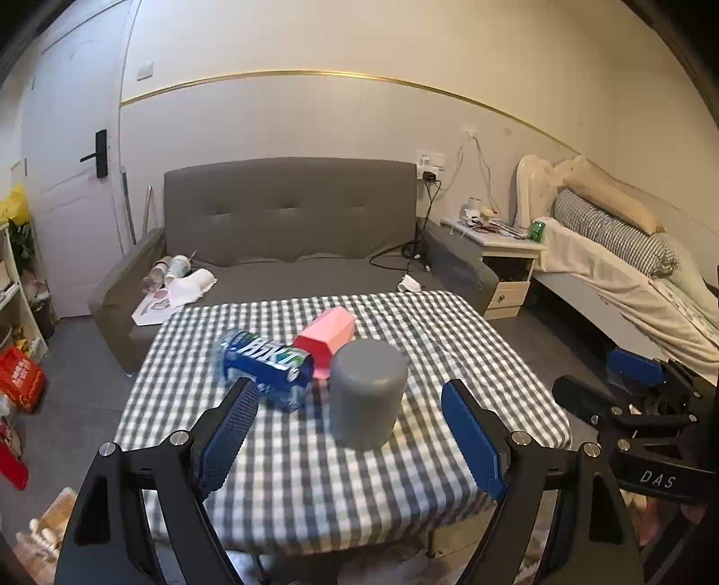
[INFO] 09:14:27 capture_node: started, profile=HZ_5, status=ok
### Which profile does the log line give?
The log line gives the profile as HZ_5.

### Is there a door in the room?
Yes, there is.

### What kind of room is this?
It is a lived-in room with a sofa, a bed and a table.

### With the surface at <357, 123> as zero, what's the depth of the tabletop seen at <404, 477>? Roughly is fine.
-33 inches.

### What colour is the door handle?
Black.

